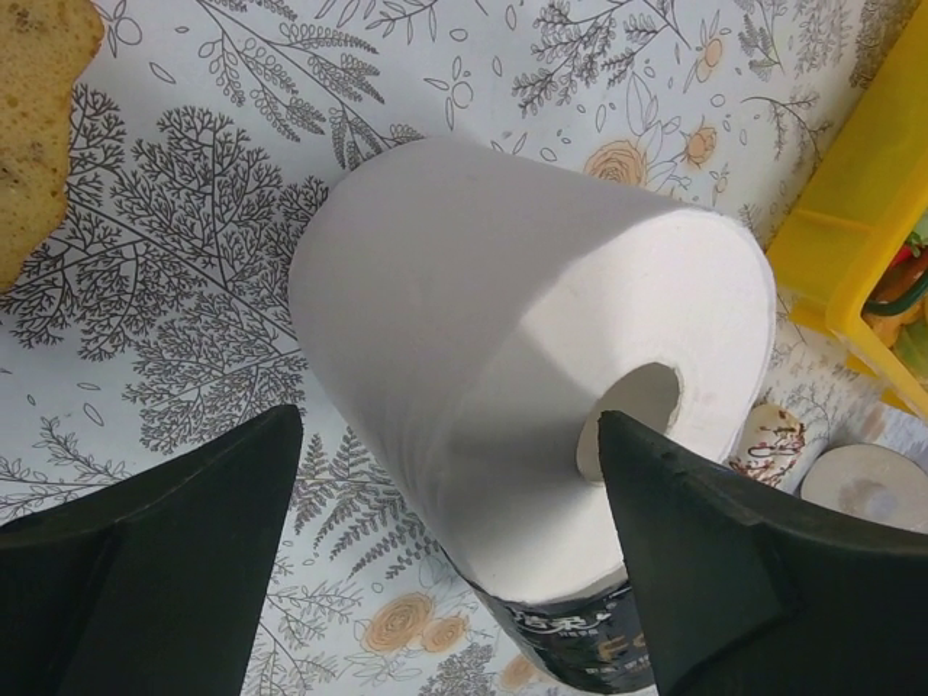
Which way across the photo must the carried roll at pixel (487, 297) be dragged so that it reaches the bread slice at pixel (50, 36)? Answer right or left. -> left
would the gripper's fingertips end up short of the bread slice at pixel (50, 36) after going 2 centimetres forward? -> yes
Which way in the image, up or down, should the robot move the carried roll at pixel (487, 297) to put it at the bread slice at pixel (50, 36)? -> up
